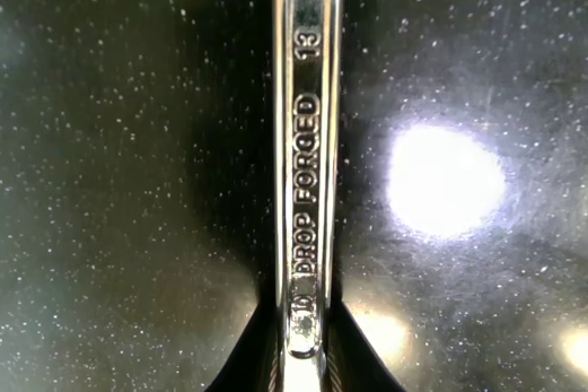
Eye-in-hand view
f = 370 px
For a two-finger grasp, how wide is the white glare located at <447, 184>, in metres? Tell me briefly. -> It's about 0.026 meters across.
